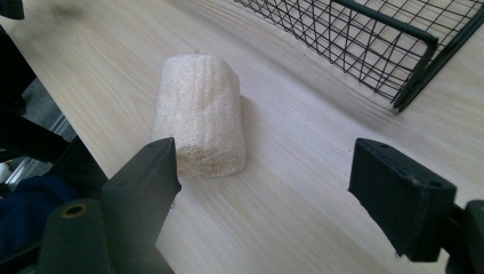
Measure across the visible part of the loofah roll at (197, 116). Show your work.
True size ≈ 5.8 cm
Edges: (155, 121), (240, 112)
Size in pixels = √((240 - 155)² + (121 - 112)²) = 85 px
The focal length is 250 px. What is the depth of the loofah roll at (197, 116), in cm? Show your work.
Distance from the camera = focal length · true size / size in pixels = 250 · 5.8 / 85 = 17.1 cm
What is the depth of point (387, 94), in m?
0.18
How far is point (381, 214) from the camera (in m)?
0.08
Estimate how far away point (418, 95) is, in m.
0.17
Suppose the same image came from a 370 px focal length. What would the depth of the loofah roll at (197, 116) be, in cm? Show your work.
Distance from the camera = focal length · true size / size in pixels = 370 · 5.8 / 85 = 25.2 cm
